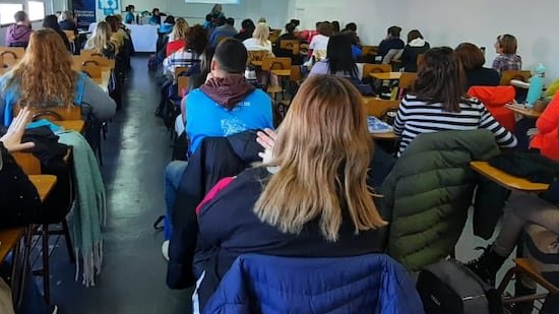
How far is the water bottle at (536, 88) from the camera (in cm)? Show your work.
Endpoints: (539, 64), (530, 107)
Physical size ≈ 38.0 cm
Size in pixels = √((539 − 530)² + (107 − 64)²) = 44 px
Focal length ≈ 450 px
Depth = focal length × physical size ÷ size in pixels = 450 × 38.0 ÷ 44 = 388.6 cm
